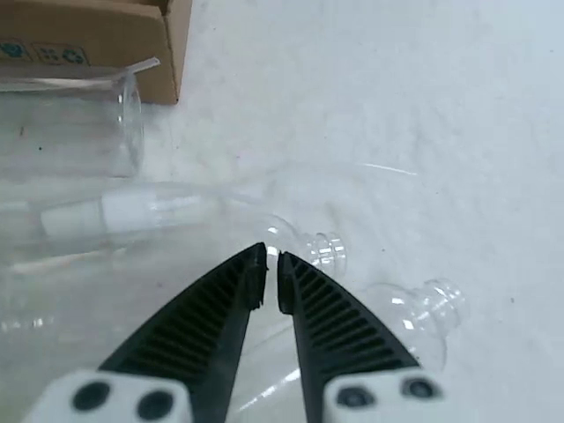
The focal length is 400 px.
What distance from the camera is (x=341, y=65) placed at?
0.25 meters

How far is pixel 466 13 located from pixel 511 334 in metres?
0.22

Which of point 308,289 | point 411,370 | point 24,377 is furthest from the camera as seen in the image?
point 24,377

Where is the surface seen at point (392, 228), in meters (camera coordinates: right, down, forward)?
(0.057, 0.009, 0.218)

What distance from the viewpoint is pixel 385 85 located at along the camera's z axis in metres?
0.25

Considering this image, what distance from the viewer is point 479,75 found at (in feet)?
0.87

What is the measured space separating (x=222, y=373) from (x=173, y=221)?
0.11m

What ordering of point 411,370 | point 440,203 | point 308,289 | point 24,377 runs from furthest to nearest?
point 440,203 > point 24,377 > point 308,289 > point 411,370

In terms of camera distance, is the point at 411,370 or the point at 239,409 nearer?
the point at 411,370

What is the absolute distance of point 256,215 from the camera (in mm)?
209

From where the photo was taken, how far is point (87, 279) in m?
0.18

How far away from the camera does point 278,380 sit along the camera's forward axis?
7.23 inches

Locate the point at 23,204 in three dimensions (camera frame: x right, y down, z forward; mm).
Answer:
(-122, -4, 183)

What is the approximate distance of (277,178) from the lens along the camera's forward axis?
0.22 m

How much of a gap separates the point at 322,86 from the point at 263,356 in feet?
0.51

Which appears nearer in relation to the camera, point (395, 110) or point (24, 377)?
point (24, 377)

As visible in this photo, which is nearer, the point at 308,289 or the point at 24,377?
the point at 308,289

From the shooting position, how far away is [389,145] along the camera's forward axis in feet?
0.77

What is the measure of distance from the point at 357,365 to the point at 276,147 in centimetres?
15.4

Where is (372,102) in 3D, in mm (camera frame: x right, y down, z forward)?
(51, -66, 241)

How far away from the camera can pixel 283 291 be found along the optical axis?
13.0 cm

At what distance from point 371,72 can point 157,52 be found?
5.15 inches

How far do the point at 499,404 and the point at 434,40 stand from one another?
0.727ft
